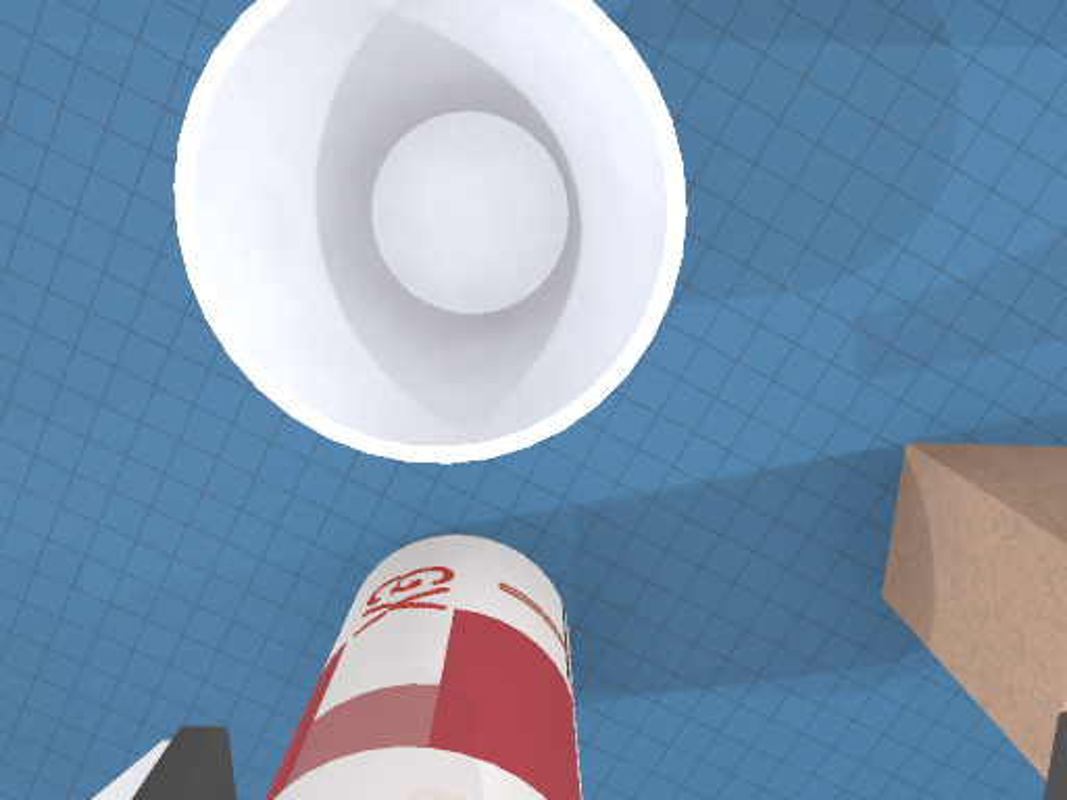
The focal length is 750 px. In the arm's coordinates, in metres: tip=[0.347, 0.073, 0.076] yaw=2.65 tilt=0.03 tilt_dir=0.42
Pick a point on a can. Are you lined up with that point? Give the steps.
Can: pixel (442, 686)
Where the gripper would land: (580, 449)
Offset right in the image ≈ -0.032 m
Offset up in the image ≈ -0.025 m
Image right, in the arm's axes = (cos(yaw), sin(yaw)) = (cos(2.65), sin(2.65)) = (-0.882, 0.472)
Image up, in the arm's axes = (-sin(yaw), cos(yaw)) = (-0.472, -0.882)
Move = offset right × image right + offset up × image up = -0.032 × (-0.882, 0.472) + (-0.025) × (-0.472, -0.882) = (0.040, 0.007) m
New position = tip + move = (0.347, 0.073) + (0.040, 0.007) = (0.387, 0.080) m
Length of the move = √(0.040² + 0.007²) = 0.041 m
Lined up (within 0.02 m)? 0.041 ≥ 0.02, so no
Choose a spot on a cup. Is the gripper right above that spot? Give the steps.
Cup: pixel (430, 215)
Where the gripper would land: (580, 449)
Offset right in the image ≈ -0.040 m
Offset up in the image ≈ 0.066 m
Image right, in the arm's axes = (cos(yaw), sin(yaw)) = (cos(2.65), sin(2.65)) = (-0.882, 0.472)
Image up, in the arm's axes = (-sin(yaw), cos(yaw)) = (-0.472, -0.882)
Move = offset right × image right + offset up × image up = -0.040 × (-0.882, 0.472) + 0.066 × (-0.472, -0.882) = (0.004, -0.077) m
New position = tip + move = (0.347, 0.073) + (0.004, -0.077) = (0.351, -0.004) m
Length of the move = √(0.004² + (-0.077)²) = 0.077 m
Lined up (within 0.02 m)? 0.077 ≥ 0.02, so no
